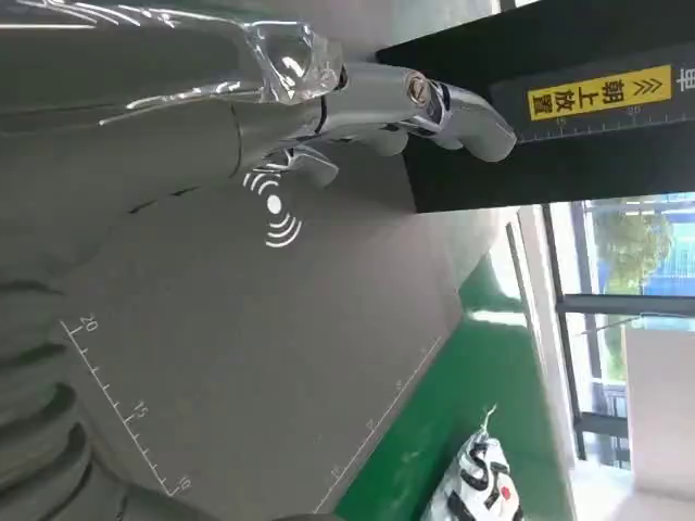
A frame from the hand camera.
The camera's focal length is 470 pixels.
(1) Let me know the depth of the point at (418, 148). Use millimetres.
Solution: 414 millimeters.
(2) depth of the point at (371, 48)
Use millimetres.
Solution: 434 millimeters.
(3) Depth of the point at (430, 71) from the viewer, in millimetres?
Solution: 373 millimeters.
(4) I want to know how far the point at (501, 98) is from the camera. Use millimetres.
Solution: 347 millimeters.
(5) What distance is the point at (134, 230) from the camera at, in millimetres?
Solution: 243 millimeters.
